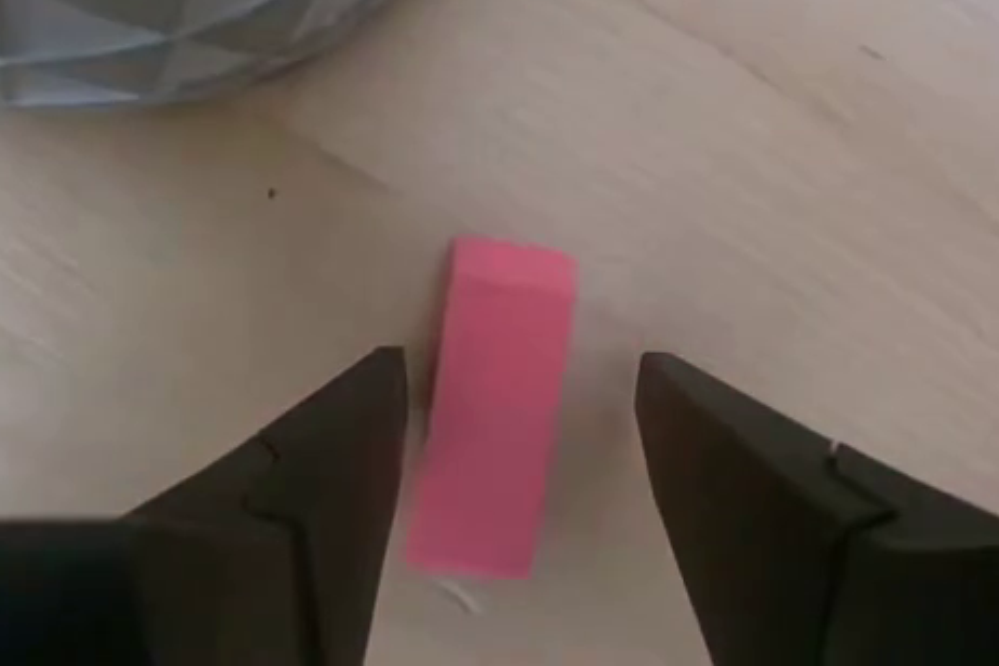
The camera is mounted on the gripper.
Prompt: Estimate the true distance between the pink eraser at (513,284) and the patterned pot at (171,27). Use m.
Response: 0.058 m

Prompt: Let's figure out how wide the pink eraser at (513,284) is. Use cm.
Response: 1.8 cm

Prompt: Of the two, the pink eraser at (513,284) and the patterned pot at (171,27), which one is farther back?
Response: the pink eraser

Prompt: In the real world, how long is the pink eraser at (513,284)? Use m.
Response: 0.050 m

